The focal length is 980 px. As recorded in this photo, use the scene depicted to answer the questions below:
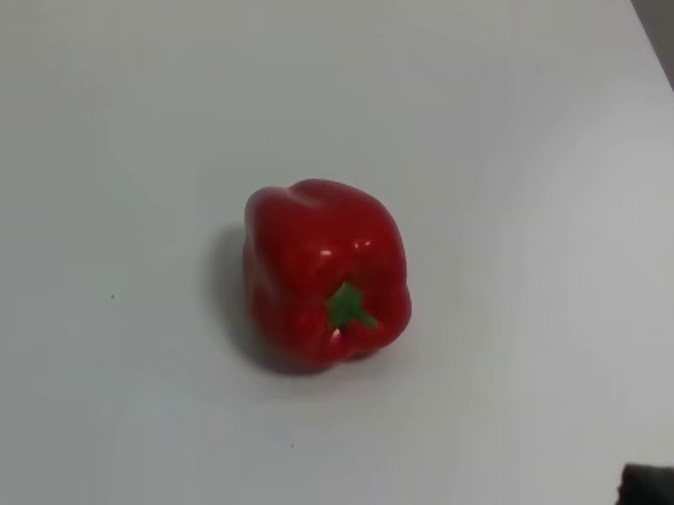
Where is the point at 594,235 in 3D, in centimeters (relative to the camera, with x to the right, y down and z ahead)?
(13.4, -0.9, 53.1)

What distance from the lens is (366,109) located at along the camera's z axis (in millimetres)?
593

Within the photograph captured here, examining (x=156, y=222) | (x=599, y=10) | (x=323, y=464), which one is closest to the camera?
(x=323, y=464)

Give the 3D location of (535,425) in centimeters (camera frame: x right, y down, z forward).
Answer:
(8.9, 7.8, 45.0)

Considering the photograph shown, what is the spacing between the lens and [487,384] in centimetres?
46.3

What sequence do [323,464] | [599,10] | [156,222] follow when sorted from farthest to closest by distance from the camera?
[599,10]
[156,222]
[323,464]

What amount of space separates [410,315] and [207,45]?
0.799 feet

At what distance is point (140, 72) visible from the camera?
60.5cm

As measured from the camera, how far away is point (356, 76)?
614mm

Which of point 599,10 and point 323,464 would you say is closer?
point 323,464

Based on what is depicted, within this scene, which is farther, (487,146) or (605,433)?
(487,146)

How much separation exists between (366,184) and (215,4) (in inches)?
7.55

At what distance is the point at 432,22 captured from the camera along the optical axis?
2.143 ft

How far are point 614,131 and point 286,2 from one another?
227mm

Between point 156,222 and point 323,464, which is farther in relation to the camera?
point 156,222

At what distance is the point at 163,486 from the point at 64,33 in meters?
0.335

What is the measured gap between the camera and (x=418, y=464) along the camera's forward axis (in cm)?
43.2

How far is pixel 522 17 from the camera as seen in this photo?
660 mm

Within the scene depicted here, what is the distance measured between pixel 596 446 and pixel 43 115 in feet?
1.166

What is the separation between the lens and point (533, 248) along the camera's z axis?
1.716 feet

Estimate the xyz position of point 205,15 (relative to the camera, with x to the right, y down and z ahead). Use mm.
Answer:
(-86, -154, 649)

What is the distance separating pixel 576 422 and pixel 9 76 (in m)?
0.386

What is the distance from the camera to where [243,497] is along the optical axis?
0.417 meters
